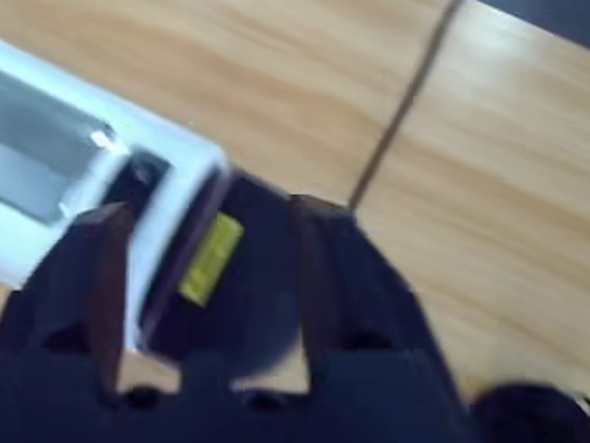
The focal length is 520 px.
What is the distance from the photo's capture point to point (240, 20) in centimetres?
49.0

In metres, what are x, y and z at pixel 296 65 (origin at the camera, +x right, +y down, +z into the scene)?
(0.001, -0.142, 0.485)

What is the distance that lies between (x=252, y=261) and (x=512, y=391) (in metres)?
0.27

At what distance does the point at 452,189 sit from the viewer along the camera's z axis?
47.3 cm

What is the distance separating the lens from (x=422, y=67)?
501 mm

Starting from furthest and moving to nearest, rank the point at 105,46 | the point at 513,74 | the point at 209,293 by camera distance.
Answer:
the point at 513,74 > the point at 105,46 > the point at 209,293

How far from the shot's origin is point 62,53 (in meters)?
0.45

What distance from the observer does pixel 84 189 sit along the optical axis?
0.651ft

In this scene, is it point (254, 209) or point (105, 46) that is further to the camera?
point (105, 46)

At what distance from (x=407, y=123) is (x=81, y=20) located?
0.31 meters

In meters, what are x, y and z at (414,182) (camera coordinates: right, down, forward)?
(0.100, -0.033, 0.469)

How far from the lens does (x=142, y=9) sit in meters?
0.48

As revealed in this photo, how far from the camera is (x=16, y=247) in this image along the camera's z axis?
0.665ft

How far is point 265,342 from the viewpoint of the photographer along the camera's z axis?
0.25 metres

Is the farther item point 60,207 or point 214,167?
point 214,167

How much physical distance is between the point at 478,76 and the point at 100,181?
40.6cm

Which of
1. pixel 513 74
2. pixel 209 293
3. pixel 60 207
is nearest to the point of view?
pixel 60 207

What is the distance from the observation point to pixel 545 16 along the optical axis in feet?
4.97

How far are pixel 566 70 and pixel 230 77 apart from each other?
305mm

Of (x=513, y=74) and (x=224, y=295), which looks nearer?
(x=224, y=295)

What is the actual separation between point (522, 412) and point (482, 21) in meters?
0.34

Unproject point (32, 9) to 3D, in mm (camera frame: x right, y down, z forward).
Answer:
(-245, -200, 459)

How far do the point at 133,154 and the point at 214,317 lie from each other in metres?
0.09
